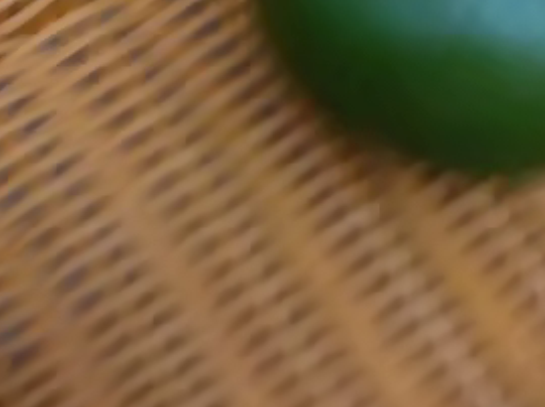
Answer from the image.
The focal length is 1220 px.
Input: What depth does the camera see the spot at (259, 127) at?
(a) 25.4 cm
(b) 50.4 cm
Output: a
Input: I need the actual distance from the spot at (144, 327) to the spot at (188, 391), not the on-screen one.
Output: 1.6 cm
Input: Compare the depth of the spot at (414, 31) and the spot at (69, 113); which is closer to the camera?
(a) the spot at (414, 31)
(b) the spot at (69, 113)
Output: a
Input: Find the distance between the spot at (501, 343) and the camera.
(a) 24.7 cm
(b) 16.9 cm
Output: a
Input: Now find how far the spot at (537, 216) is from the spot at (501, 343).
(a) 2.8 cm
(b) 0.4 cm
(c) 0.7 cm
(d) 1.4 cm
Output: a
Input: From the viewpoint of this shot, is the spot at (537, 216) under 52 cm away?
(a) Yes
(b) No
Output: a
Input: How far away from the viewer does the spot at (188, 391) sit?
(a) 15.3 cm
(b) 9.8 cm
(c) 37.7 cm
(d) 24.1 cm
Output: d
